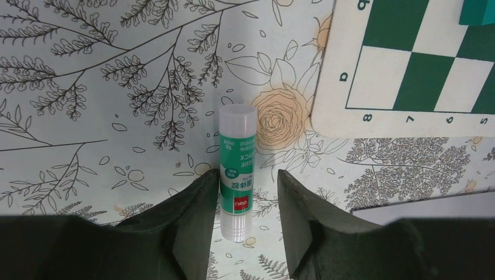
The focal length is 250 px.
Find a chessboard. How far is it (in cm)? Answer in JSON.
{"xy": [406, 83], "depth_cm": 16.0}
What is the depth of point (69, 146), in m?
0.123
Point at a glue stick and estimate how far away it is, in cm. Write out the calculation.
Pixel: (237, 114)
Edges: (220, 172), (253, 172)
Size in pixels = 253 - 220 = 33 px
Real size ≈ 1.7 cm
Distance from the camera = focal length × real size / size in pixels = 250 × 1.7 / 33 = 12.9 cm
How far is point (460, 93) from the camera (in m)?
0.176
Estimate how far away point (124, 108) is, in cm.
12.3
